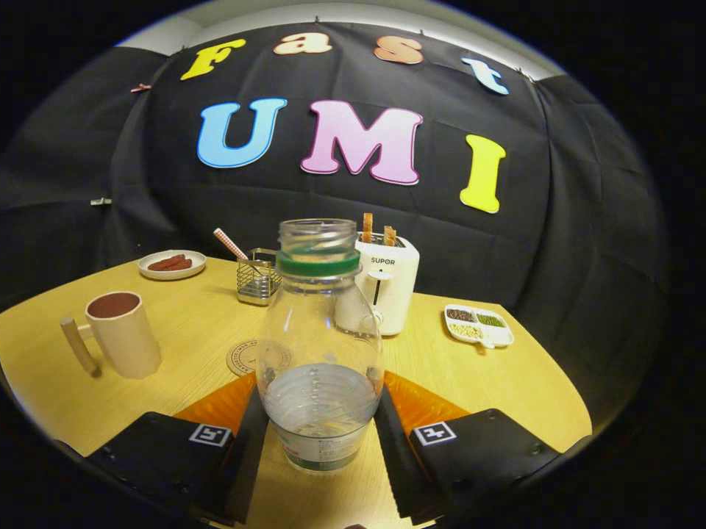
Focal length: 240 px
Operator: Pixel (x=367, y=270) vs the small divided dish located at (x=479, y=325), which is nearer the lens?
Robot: Pixel (x=367, y=270).
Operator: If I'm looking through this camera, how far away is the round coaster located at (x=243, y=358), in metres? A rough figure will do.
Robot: 0.27 m.
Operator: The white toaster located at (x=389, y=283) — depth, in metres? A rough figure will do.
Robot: 0.37 m.
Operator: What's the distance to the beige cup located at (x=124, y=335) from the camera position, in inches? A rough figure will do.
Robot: 6 in.
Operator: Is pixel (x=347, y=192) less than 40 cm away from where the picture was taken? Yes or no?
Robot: No.
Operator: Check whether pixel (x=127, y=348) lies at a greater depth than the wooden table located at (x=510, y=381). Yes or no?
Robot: No.
